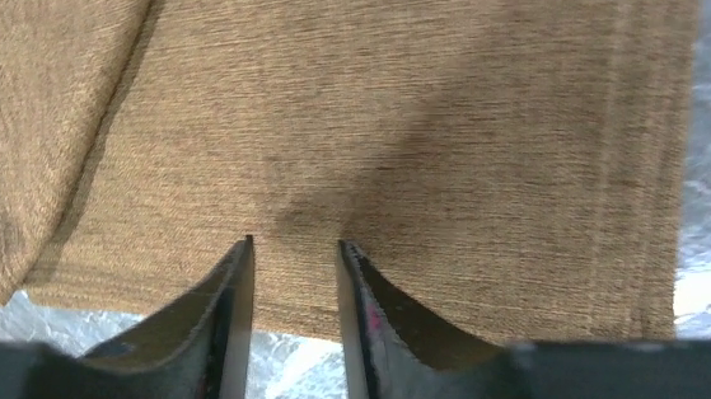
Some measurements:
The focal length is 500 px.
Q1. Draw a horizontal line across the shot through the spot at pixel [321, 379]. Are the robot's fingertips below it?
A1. no

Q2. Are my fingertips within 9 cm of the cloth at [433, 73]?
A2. yes

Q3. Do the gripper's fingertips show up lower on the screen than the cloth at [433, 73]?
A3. yes

